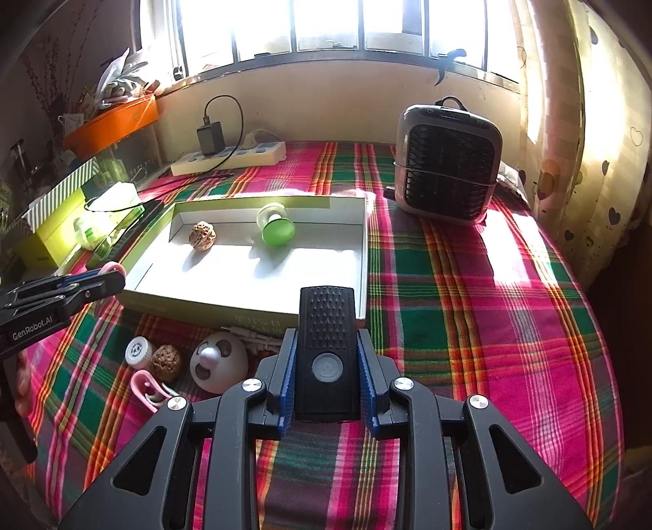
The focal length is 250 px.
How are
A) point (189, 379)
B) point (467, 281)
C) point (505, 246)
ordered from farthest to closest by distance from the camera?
1. point (505, 246)
2. point (467, 281)
3. point (189, 379)

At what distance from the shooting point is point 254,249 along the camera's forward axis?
0.251m

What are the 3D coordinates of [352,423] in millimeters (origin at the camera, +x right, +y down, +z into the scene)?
(18, 94, 136)

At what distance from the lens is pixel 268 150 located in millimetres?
413

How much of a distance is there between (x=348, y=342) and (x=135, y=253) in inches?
9.79

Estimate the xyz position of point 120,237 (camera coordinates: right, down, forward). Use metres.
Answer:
(-0.349, -0.062, 0.322)

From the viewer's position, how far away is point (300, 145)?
1.618 ft

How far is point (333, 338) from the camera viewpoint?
10.7cm

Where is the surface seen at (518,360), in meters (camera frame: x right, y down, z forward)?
(0.157, 0.070, 0.149)

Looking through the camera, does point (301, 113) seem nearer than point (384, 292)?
No

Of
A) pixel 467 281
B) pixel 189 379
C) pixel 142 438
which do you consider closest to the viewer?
pixel 142 438

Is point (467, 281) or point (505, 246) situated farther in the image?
point (505, 246)

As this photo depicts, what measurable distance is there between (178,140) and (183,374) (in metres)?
0.624

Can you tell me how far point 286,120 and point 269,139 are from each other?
61 mm

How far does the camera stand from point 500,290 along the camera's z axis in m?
0.200

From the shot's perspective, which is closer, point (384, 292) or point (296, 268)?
point (384, 292)

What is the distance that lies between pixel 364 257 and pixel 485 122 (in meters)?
0.195

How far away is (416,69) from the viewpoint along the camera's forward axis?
36.0 cm

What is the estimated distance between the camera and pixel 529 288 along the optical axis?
7.77 inches

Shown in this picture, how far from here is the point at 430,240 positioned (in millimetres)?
252

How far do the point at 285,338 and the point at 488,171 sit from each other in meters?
0.250

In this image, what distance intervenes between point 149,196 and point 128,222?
87 millimetres

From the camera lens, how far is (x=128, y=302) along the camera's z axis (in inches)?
7.51
